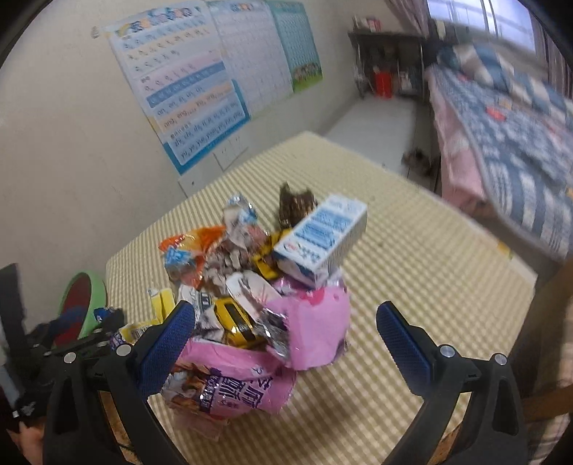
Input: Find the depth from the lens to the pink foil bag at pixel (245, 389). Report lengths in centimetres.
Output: Estimated at 14.6 centimeters.
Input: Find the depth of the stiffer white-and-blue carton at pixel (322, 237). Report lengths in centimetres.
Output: Estimated at 22.3 centimeters.
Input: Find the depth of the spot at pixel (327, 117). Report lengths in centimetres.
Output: Estimated at 138.9 centimeters.
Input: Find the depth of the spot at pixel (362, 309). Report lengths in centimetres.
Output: Estimated at 20.2 centimeters.
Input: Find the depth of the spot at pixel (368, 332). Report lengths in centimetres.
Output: Estimated at 18.4 centimeters.
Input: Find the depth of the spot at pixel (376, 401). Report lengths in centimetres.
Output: Estimated at 13.9 centimeters.
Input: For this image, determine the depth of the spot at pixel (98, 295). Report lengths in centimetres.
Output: Roughly 27.7 centimeters.
